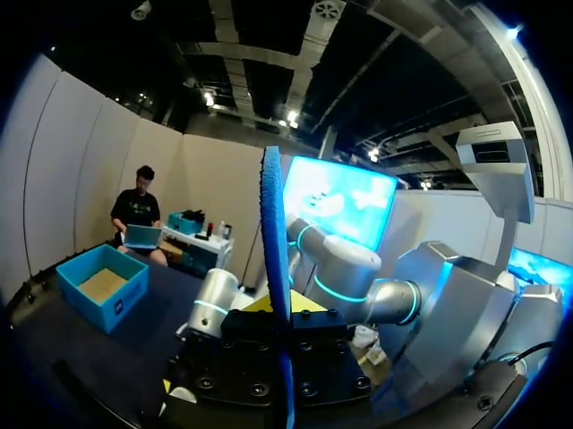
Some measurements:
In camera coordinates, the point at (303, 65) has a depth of 300 centimetres.
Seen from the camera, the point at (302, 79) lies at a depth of 341 centimetres.
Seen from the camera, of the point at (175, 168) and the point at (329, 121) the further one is the point at (329, 121).
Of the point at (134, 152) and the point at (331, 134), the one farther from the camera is the point at (331, 134).
